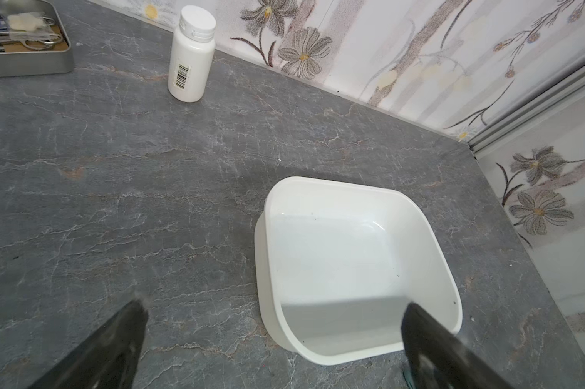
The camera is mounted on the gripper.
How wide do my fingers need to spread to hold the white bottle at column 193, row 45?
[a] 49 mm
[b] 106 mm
[a]
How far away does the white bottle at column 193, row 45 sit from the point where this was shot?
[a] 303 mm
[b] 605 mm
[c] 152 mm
[a]
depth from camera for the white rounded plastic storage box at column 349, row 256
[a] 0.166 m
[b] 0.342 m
[b]
